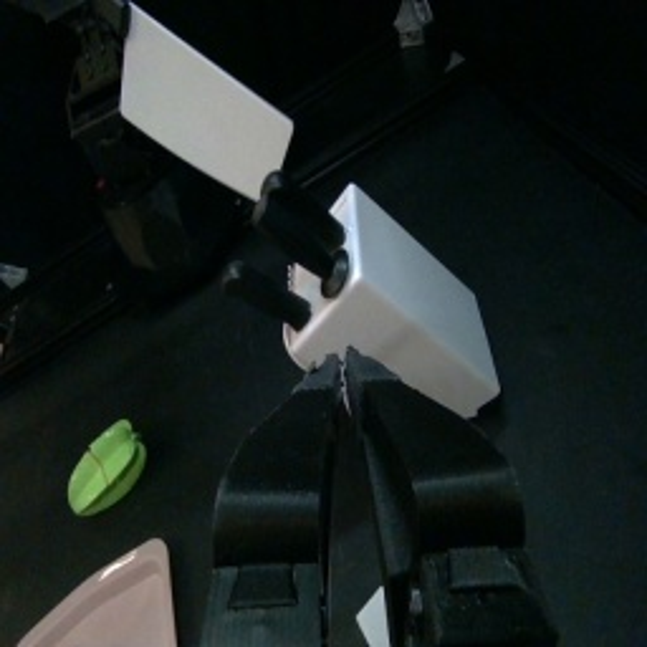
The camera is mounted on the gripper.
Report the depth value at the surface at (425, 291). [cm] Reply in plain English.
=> From the lens, the surface at (425, 291) is about 25.9 cm away.
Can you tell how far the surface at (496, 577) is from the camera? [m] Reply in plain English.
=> From the lens, the surface at (496, 577) is about 0.069 m away.
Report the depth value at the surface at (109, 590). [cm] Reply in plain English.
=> The surface at (109, 590) sits 31.5 cm from the camera.
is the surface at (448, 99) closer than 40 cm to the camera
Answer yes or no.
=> no
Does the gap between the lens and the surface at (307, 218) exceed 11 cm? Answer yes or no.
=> yes
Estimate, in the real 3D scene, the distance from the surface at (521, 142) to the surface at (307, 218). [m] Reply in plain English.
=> The direct distance between the surface at (521, 142) and the surface at (307, 218) works out to 0.328 m.
